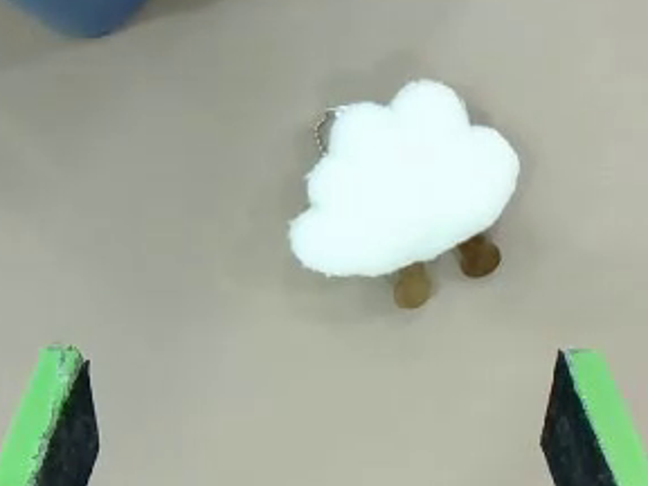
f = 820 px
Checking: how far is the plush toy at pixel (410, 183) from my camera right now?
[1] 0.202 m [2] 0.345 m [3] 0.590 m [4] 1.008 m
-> 2
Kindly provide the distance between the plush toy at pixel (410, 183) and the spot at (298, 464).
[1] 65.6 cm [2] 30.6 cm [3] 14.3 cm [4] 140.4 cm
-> 3
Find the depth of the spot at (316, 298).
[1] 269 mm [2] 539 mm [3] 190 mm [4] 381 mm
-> 4
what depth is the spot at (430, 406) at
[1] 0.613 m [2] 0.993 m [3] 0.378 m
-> 3
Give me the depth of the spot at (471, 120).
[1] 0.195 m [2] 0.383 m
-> 2
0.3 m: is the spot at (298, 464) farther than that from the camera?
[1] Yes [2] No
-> 1
